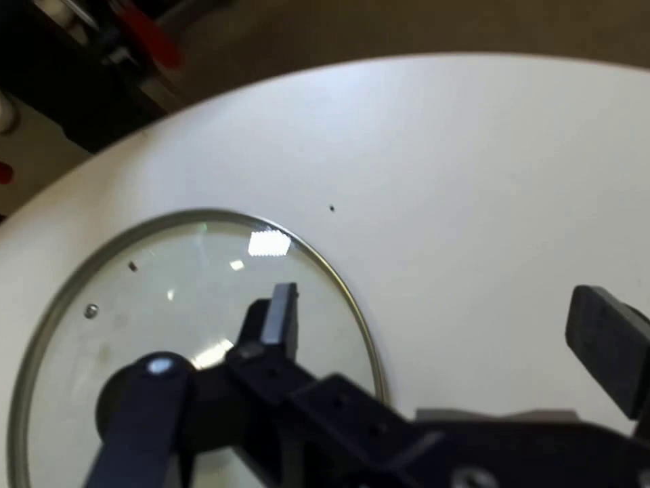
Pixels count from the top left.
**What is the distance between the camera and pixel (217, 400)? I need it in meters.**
Close to 0.11 meters.

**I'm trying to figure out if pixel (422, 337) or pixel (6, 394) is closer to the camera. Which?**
It's pixel (422, 337).

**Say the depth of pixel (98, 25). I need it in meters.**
0.37 meters or so.

